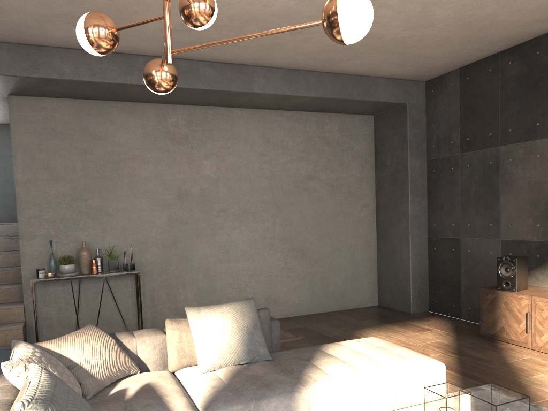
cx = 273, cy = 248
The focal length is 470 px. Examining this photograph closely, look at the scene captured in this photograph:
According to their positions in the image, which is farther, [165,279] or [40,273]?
[165,279]

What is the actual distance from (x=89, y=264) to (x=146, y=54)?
2.30 m

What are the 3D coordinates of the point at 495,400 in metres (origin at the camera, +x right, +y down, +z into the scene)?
(1.01, 0.69, 2.17)

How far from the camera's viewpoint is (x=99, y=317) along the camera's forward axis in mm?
5445

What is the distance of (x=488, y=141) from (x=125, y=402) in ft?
15.4

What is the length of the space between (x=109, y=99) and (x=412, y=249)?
415 cm

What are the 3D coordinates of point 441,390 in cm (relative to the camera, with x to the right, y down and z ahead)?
(82, 69, 230)

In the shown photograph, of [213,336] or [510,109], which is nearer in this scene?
[213,336]

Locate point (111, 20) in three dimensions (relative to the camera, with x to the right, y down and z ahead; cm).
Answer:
(-75, -105, 217)

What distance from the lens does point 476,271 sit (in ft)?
18.4

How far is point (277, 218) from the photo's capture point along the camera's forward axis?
6264mm

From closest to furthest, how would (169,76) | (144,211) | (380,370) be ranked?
1. (169,76)
2. (380,370)
3. (144,211)

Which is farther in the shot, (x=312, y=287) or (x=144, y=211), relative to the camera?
(x=312, y=287)

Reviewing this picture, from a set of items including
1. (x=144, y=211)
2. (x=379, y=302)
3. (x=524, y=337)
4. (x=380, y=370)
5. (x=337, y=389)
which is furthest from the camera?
(x=379, y=302)

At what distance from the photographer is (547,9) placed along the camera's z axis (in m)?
4.07

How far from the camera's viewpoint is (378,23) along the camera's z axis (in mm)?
4224

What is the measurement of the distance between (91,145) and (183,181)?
1.10 meters

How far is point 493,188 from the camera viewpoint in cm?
530

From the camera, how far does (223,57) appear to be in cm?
495

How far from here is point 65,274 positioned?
500 cm

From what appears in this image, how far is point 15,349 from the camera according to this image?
2578 mm

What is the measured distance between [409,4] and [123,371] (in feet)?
11.7

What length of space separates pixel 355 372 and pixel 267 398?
0.65 metres
